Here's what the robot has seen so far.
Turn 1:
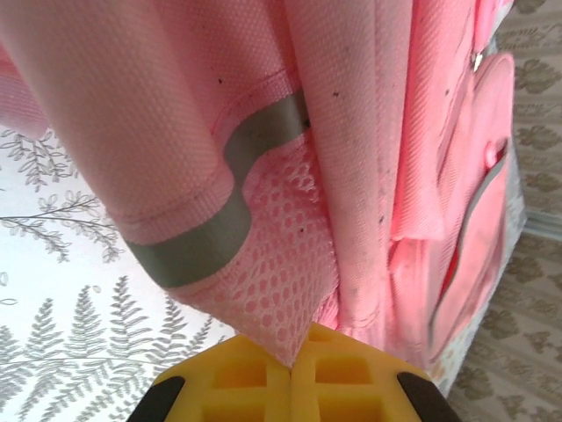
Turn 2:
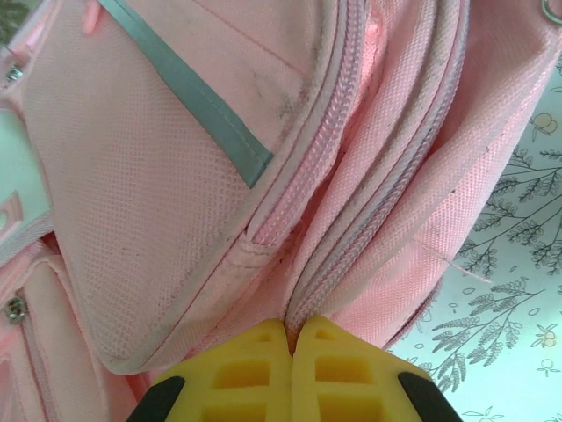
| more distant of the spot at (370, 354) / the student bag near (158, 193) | student bag near (158, 193) |
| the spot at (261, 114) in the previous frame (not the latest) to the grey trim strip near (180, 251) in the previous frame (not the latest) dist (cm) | 3 |
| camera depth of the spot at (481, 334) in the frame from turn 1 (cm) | 76 |
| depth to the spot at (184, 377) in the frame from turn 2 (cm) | 6 |
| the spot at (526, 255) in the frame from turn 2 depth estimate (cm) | 21 |
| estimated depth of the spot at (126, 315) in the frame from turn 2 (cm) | 11 |
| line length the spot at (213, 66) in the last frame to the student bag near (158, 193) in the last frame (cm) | 4 |
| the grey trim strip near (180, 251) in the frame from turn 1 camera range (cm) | 5 |
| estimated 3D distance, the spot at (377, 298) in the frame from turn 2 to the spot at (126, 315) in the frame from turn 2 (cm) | 8 |
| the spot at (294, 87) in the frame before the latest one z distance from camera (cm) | 7 |
